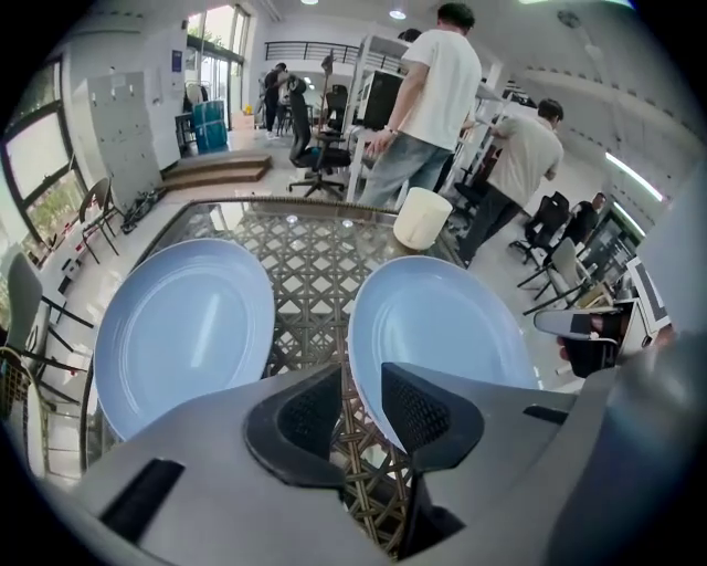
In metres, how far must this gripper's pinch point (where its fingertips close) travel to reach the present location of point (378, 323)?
0.08

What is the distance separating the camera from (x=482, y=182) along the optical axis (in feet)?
6.00

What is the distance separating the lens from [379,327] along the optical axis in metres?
0.18

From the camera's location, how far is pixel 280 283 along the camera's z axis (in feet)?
0.72

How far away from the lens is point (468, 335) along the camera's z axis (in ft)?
0.67

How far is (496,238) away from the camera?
7.093 ft

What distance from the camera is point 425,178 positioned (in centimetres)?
89.4

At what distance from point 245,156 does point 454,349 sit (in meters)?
3.04

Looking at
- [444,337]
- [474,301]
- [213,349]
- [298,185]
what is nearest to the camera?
[213,349]

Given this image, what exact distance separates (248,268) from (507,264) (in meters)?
2.63

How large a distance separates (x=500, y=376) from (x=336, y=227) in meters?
0.35

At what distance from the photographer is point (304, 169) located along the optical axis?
6.290ft

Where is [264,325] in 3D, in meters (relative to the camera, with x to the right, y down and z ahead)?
(-0.089, 0.041, 0.143)

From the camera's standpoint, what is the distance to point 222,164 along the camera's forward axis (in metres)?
1.62

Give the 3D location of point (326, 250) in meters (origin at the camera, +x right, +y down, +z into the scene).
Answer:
(-0.055, -0.053, 0.277)

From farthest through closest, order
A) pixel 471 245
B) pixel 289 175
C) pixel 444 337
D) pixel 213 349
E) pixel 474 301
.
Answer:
1. pixel 289 175
2. pixel 471 245
3. pixel 474 301
4. pixel 444 337
5. pixel 213 349

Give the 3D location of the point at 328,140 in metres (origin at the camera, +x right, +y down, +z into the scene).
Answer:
(-0.245, -1.140, 1.108)

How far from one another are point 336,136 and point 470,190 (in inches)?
71.49

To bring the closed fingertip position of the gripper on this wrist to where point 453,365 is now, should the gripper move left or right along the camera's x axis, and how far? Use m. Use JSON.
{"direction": "right", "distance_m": 0.094}

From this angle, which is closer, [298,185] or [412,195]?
[412,195]

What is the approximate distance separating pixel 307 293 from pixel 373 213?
0.822 feet

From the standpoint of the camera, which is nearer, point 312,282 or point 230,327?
point 230,327

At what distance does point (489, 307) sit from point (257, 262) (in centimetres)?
32.0

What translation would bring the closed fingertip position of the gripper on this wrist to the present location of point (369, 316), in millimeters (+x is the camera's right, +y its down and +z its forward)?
(4, -15, 71)

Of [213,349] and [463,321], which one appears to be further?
[463,321]

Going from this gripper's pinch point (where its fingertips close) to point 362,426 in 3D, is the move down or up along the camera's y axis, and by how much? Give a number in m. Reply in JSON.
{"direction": "down", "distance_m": 0.094}

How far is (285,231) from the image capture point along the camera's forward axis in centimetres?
28.5
